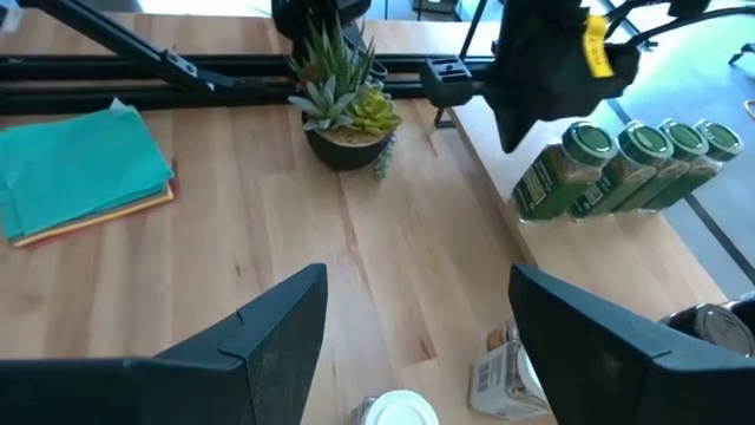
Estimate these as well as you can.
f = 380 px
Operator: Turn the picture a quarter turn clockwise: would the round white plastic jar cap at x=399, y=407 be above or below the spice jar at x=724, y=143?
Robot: above
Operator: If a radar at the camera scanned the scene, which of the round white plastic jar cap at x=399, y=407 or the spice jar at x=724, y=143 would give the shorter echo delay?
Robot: the round white plastic jar cap
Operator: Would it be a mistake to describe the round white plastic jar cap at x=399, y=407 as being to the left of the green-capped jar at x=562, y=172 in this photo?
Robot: no
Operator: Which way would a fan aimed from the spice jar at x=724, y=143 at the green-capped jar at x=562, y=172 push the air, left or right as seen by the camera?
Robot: left
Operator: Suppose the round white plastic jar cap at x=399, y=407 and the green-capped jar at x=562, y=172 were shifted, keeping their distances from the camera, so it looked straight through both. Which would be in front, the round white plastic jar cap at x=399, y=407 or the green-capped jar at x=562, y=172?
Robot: the round white plastic jar cap
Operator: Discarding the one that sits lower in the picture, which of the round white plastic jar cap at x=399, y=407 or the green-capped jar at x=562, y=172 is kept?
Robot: the green-capped jar
